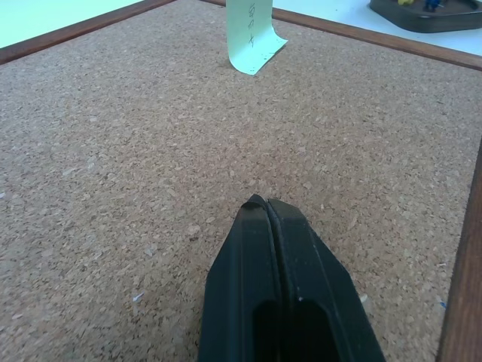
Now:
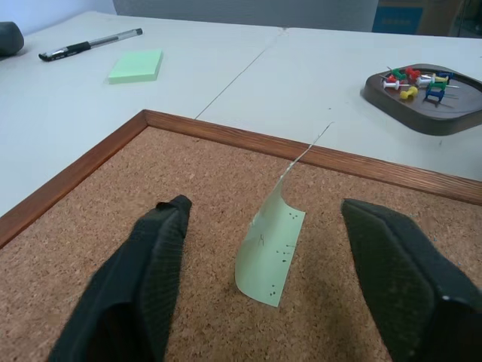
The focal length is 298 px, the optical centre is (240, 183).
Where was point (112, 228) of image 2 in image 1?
[150, 37]
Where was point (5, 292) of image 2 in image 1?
[78, 54]
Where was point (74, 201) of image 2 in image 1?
[125, 24]
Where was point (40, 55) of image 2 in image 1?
out of view
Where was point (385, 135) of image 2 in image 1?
[375, 27]
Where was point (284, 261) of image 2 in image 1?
[264, 58]
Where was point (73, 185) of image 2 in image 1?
[125, 17]
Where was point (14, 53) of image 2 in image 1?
out of view
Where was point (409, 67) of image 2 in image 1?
out of view
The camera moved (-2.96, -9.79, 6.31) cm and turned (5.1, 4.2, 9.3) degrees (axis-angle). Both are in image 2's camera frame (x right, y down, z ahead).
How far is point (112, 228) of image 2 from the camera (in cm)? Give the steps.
In image 1: (150, 37)
Lens distortion: small
With the camera's turn undone = (150, 37) rotated by (-5.1, -4.2, -9.3) degrees = (109, 83)
Disparity in y = 83 - 228 = -145 px
Pixels from centre = 83 - 183 = -100 px
Depth = (focal length * move down - pixels from centre * move ahead) / disparity = (298 * (-9.79) - (-100) * 6.31) / (-145) = (-2917.42 - (-631)) / (-145) = -2286.42 / (-145) = 15.8 cm
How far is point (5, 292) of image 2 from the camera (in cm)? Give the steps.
In image 1: (78, 54)
Lens distortion: small
With the camera's turn undone = (78, 54) rotated by (-5.1, -4.2, -9.3) degrees = (37, 109)
Disparity in y = 109 - 292 = -183 px
Pixels from centre = 109 - 183 = -74 px
Depth = (focal length * move down - pixels from centre * move ahead) / disparity = (298 * (-9.79) - (-74) * 6.31) / (-183) = (-2917.42 - (-466.94)) / (-183) = -2450.48 / (-183) = 13.4 cm
